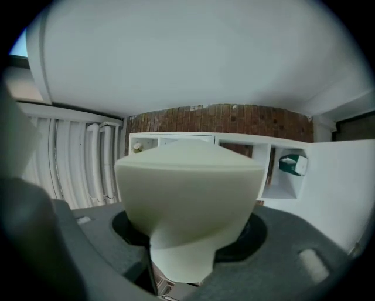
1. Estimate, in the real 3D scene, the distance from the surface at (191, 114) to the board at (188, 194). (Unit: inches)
32.6 inches.
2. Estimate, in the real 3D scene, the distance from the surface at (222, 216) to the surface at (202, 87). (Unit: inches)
25.8 inches.
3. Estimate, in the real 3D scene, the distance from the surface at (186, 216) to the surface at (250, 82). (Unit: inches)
25.2 inches.
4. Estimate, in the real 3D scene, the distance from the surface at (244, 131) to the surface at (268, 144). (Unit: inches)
13.2 inches.
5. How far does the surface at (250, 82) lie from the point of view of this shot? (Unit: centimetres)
37.2 centimetres.
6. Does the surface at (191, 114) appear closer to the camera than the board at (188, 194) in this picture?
No.
